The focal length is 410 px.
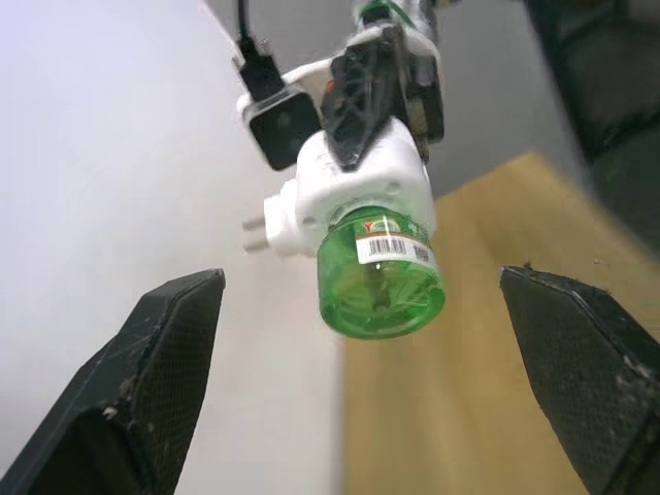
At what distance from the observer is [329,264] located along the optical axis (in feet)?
0.422

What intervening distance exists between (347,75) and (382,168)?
0.056 meters

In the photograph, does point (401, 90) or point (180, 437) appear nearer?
point (180, 437)

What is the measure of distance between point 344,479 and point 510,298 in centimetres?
38.4

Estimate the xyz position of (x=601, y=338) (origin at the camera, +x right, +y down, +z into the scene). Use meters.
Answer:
(0.046, 0.016, 0.067)

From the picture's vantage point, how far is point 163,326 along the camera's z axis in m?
0.069

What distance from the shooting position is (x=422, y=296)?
0.128m

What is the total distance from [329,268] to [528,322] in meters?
0.059

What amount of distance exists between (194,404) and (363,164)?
9.1cm

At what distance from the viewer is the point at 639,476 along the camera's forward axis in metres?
0.062

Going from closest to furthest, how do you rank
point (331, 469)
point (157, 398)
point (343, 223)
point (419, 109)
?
1. point (157, 398)
2. point (343, 223)
3. point (419, 109)
4. point (331, 469)

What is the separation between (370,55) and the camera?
17.0cm

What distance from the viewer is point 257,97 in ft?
0.720

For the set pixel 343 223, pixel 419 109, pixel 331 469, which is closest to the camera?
pixel 343 223

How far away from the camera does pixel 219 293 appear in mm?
100

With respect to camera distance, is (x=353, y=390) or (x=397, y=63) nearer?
(x=397, y=63)

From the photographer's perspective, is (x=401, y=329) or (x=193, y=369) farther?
(x=401, y=329)

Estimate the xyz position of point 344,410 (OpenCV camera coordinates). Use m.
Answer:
(0.019, 0.192, 0.472)

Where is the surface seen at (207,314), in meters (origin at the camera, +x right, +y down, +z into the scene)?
(-0.026, 0.015, 0.088)

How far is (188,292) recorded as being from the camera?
80 millimetres

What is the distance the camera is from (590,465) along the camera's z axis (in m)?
0.070

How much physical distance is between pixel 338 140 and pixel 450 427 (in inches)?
13.16

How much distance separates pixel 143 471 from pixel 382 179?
0.103 m
